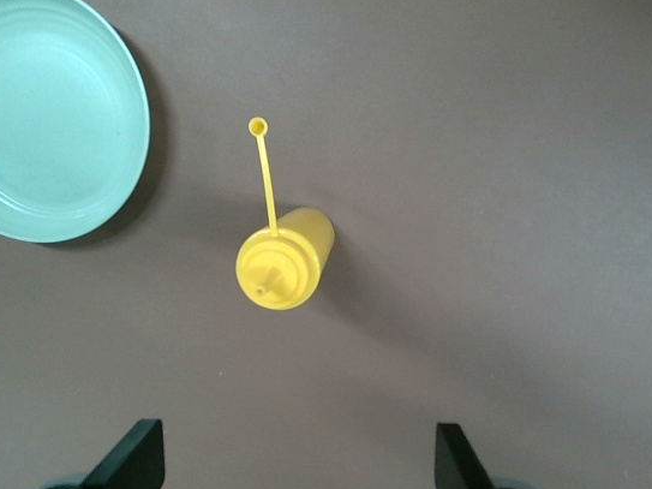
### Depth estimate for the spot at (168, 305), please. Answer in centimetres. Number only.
41.5

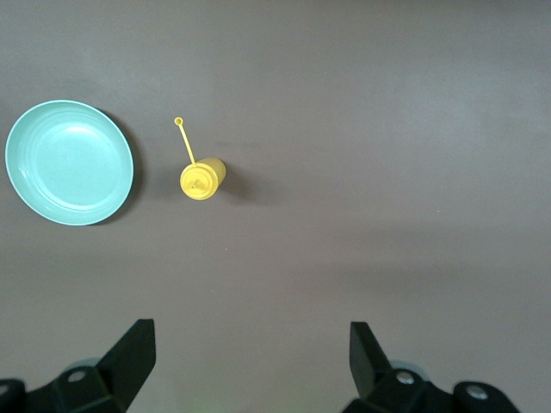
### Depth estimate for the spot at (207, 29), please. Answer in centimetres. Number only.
51.6

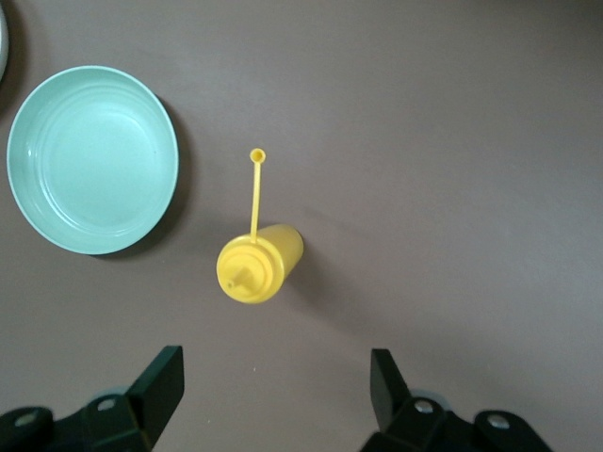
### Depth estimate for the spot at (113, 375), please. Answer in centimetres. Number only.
41.9

